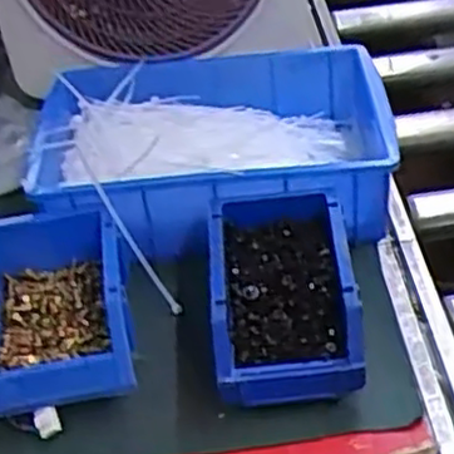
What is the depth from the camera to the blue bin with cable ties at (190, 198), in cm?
74.0
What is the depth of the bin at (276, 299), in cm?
62.2
